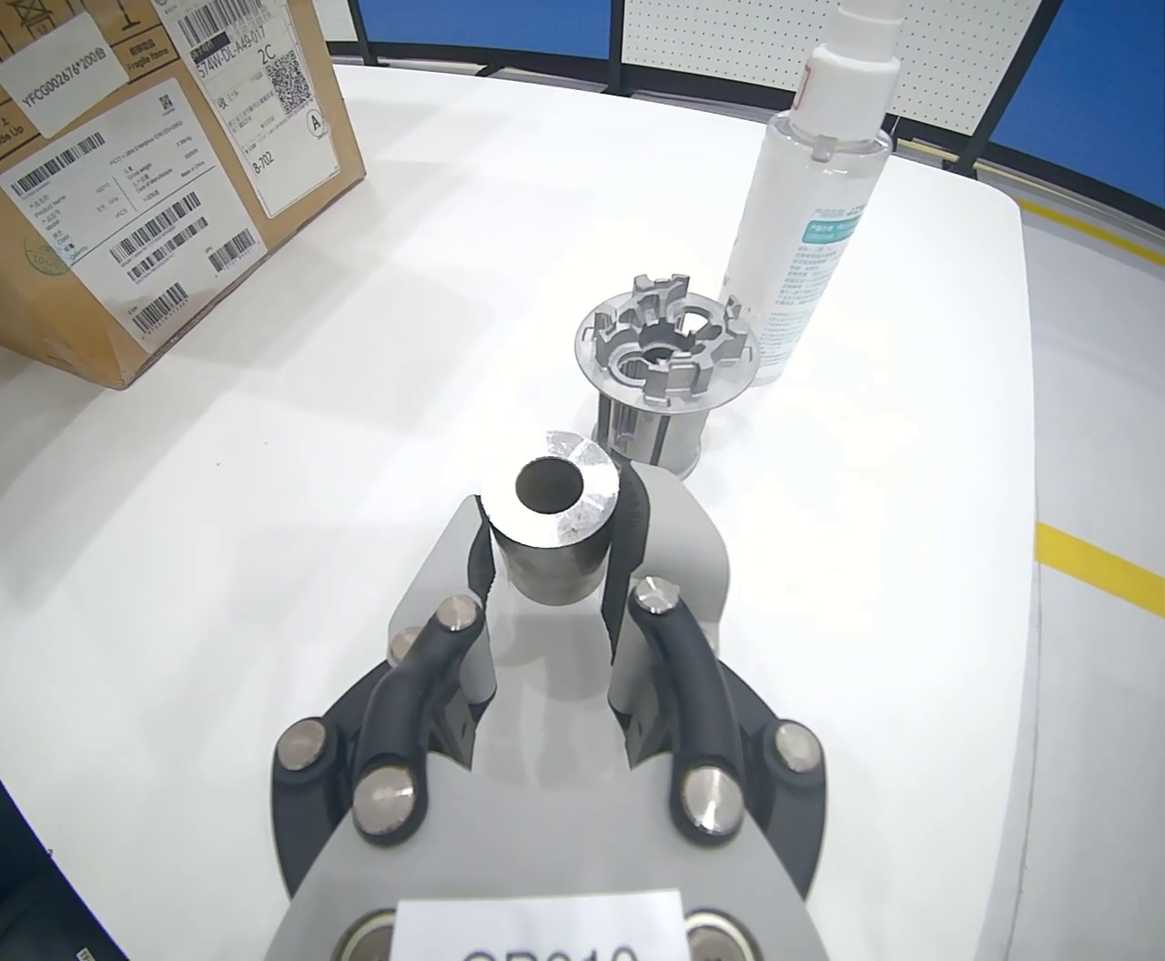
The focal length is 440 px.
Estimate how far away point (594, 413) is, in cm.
19.5
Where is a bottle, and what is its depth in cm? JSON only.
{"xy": [823, 151], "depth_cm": 12.1}
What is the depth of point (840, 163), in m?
0.12
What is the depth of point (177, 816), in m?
0.12
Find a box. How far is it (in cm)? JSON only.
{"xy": [171, 138], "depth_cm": 19.1}
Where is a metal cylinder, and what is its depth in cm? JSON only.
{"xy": [552, 491], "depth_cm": 12.2}
